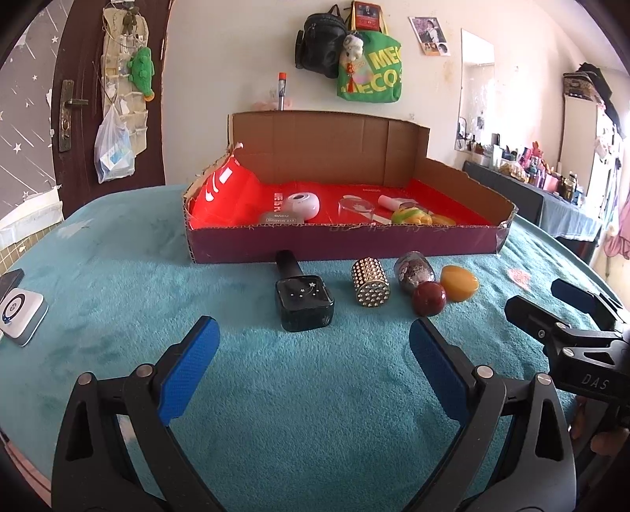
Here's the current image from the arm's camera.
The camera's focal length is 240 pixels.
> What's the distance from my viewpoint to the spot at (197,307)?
6.2 in
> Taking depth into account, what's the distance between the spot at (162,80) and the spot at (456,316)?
62.5 in
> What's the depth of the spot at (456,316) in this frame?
6.3 in
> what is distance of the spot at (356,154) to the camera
16.5 in
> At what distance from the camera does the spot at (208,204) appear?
9.5 in
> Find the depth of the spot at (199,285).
7.1 in
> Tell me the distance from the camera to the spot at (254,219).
11.1 in
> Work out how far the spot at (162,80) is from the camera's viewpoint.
36.1 in
